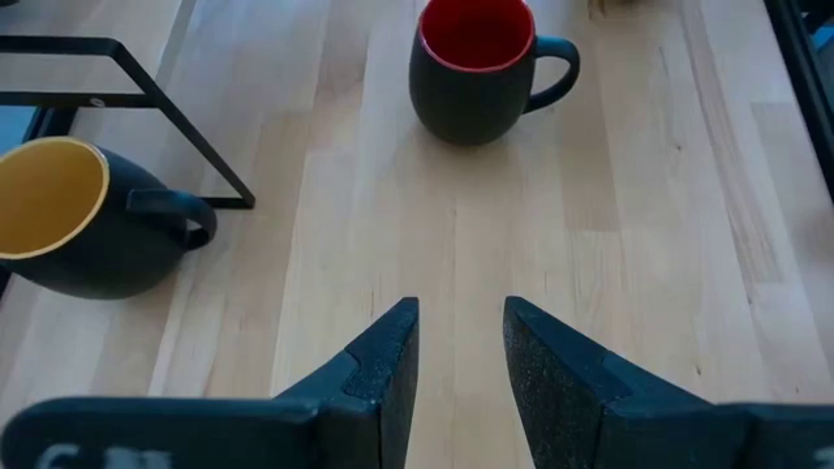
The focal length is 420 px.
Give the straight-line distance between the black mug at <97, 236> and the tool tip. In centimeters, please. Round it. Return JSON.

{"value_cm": 26}

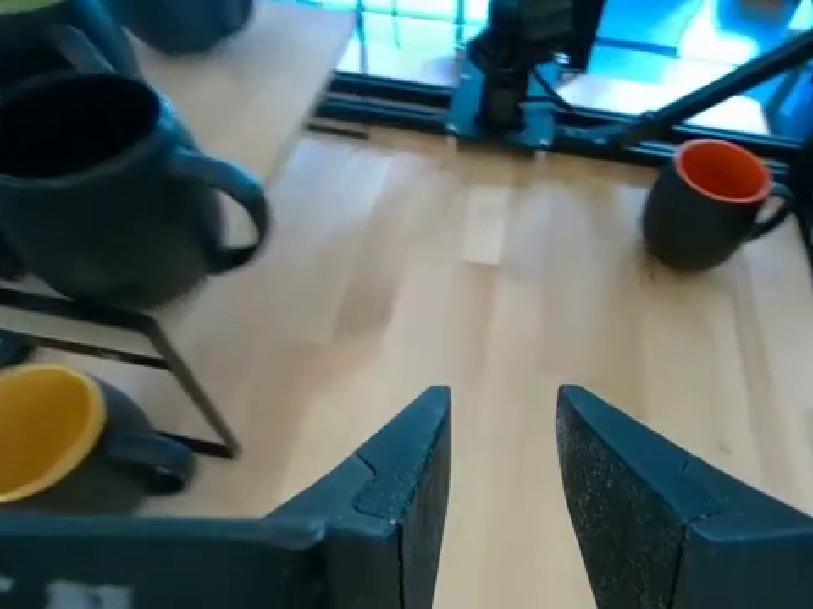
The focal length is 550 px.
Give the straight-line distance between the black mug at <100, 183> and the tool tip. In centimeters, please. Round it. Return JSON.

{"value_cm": 22}

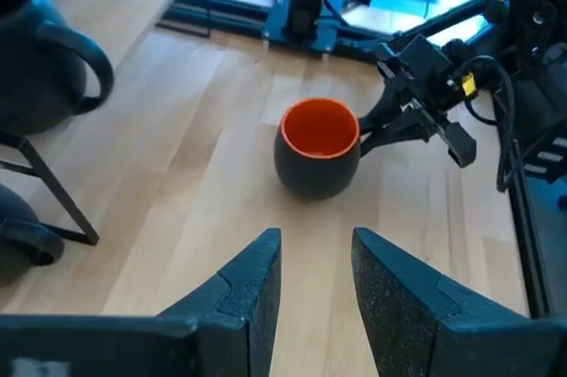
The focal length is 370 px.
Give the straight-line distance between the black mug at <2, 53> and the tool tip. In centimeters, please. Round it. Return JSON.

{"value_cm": 25}

